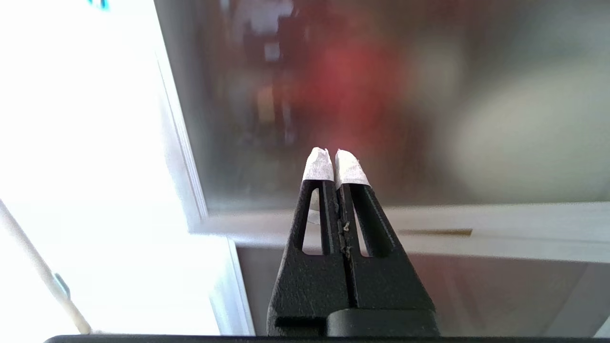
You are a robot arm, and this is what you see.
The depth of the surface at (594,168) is 14 in.
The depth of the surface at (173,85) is 13 in.
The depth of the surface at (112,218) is 30 in.
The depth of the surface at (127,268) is 34 in.
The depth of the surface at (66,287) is 38 in.
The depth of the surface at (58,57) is 22 in.
